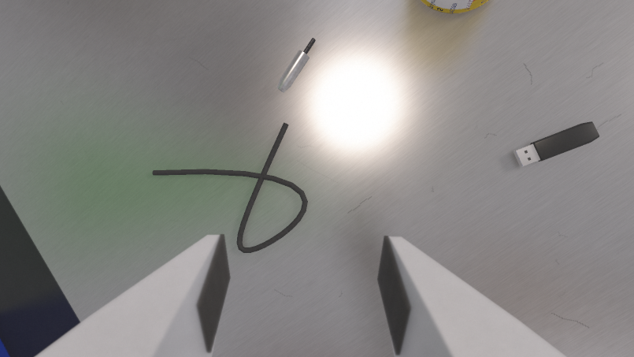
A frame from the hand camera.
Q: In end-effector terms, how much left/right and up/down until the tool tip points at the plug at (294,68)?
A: 0.8 cm left, then 1.2 cm up
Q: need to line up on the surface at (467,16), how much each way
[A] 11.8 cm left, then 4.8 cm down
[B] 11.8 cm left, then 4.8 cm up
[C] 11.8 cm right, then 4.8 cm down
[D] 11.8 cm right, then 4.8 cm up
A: D
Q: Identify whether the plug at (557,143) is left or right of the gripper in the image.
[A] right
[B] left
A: A
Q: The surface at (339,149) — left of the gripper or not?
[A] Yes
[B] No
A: B
